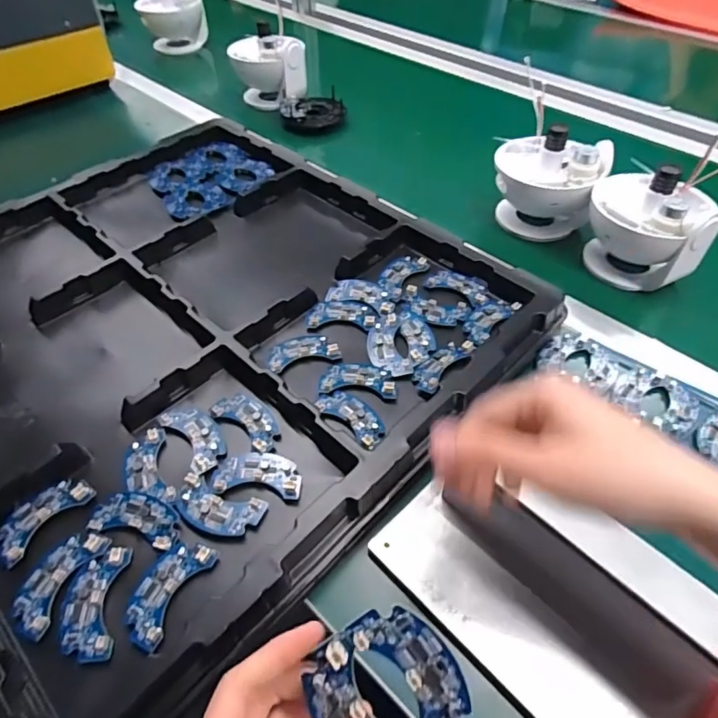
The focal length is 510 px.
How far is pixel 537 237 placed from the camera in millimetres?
611

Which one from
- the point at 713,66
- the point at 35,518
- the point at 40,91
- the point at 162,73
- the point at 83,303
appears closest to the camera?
the point at 35,518

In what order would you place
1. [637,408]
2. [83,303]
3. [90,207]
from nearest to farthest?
[637,408]
[83,303]
[90,207]

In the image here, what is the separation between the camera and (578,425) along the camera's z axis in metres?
0.25

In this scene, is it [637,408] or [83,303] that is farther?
[83,303]

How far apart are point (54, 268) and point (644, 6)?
1.29 m

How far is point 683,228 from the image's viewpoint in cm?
47.4

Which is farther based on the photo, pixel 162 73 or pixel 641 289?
pixel 162 73

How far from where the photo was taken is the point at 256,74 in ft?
2.65

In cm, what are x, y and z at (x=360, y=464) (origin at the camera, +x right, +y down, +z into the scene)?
(0.1, 7.3, 35.6)

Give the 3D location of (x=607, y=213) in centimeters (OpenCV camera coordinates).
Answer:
(24.8, -14.6, 51.2)

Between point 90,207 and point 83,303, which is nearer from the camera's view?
point 83,303

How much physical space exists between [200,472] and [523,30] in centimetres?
149.5

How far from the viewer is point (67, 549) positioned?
1.102ft

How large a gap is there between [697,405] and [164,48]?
1128 mm

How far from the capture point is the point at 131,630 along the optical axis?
30.6 centimetres

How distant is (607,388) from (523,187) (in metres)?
0.24

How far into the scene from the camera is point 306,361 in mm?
446

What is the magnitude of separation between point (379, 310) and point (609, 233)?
0.817 feet

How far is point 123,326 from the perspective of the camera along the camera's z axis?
48.3 centimetres

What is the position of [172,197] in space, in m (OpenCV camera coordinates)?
(-0.221, -0.192, 0.608)

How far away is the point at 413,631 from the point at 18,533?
27.7 centimetres

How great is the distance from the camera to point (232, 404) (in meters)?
0.41
